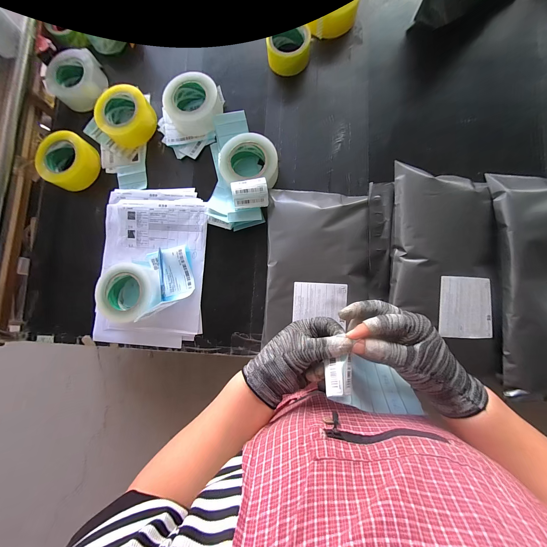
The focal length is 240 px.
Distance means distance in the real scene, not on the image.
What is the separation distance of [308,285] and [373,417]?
0.760ft

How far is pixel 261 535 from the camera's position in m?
0.170

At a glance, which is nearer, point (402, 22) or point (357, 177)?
point (357, 177)

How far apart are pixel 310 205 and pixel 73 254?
0.649 m

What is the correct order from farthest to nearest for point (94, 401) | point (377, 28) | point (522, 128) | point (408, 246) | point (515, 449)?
point (94, 401) → point (377, 28) → point (522, 128) → point (408, 246) → point (515, 449)

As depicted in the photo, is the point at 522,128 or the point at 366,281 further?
the point at 522,128

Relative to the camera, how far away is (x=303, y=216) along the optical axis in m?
0.466

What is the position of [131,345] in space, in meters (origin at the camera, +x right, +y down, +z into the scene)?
(-0.320, 0.162, 0.533)

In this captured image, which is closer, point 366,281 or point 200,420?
point 200,420

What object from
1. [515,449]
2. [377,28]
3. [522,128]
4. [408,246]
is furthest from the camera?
[377,28]

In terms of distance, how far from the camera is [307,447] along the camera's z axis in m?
0.229

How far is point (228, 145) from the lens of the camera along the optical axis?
498mm

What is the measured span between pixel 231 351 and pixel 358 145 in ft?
1.766

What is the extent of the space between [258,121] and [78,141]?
1.389 feet

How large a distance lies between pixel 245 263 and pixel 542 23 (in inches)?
35.96

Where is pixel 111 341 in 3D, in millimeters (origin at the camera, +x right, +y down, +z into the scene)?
(-361, 151, 528)

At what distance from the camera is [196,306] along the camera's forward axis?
526 mm

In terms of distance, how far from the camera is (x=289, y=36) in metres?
0.545

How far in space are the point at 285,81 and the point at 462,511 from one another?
76.9cm

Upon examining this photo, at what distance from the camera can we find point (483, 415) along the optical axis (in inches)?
10.12

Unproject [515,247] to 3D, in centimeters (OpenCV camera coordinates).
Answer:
(40.7, -4.4, 39.8)

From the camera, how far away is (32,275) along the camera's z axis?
1.853 feet

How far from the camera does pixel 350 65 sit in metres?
0.573
